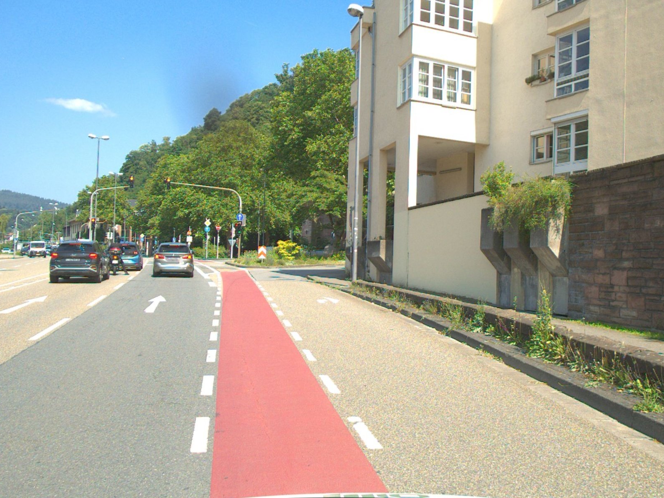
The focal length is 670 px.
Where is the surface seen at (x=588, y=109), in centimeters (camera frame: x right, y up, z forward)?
(775, 401, 2012)

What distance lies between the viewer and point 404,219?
2476 centimetres

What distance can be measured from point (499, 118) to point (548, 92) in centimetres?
254

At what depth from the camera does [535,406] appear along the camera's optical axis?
21.9ft

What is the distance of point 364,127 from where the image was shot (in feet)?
99.8

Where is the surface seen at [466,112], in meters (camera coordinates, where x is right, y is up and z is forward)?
(5.14, 4.97, 25.51)

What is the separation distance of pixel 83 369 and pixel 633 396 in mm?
6288

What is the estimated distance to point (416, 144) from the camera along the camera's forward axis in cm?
2446

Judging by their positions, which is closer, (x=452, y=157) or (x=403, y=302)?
(x=403, y=302)

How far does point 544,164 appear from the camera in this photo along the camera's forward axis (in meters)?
23.3

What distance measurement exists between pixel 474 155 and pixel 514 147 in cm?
221

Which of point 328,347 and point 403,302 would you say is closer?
point 328,347

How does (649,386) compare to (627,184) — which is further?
(627,184)

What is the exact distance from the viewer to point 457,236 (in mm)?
20153

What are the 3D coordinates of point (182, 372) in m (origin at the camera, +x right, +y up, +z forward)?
(-1.85, -1.45, 8.34)

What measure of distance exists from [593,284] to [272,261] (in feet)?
105

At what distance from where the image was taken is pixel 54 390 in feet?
23.7

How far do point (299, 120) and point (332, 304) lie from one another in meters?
50.0

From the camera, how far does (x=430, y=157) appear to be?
1190 inches

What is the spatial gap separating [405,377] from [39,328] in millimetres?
7568

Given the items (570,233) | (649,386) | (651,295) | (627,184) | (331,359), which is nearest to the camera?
(649,386)

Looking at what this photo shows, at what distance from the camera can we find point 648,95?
730 inches

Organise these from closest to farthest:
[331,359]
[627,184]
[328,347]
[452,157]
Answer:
1. [331,359]
2. [328,347]
3. [627,184]
4. [452,157]
